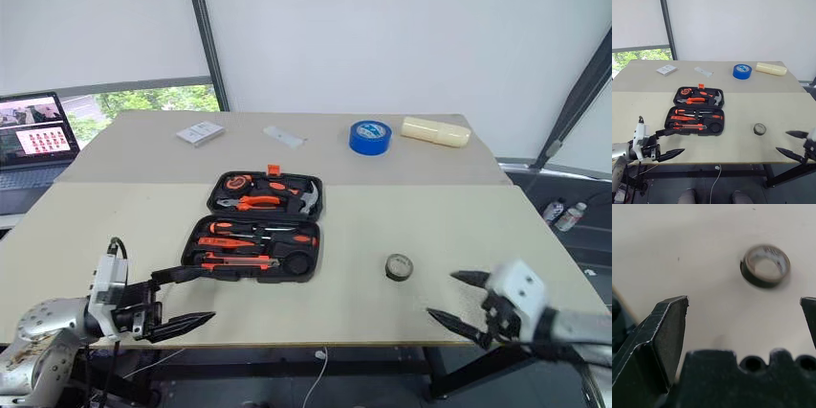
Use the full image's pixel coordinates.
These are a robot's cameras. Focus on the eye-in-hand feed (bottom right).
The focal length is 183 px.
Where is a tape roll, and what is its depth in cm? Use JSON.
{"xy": [765, 266], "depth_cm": 20.6}
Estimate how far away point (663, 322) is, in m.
0.066
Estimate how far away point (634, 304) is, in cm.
16.5
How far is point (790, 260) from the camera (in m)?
0.234
